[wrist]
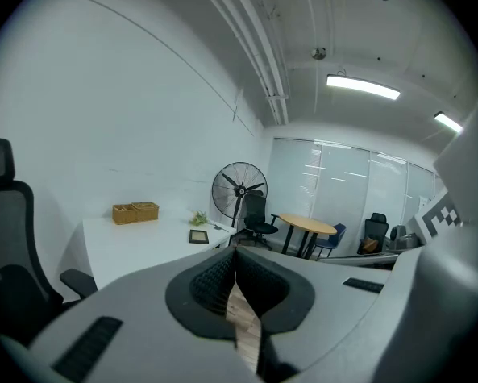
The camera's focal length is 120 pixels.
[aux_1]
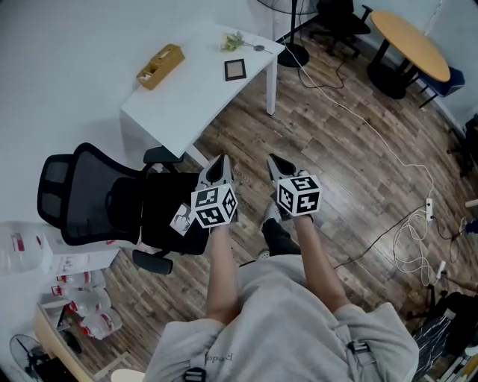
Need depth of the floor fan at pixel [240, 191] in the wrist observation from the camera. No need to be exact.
1.5 metres

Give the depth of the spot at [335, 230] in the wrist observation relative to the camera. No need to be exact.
1.6 metres

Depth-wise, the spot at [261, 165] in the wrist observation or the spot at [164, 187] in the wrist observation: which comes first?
The spot at [164, 187] in the wrist observation

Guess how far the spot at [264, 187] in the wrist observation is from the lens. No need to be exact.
1.6 metres

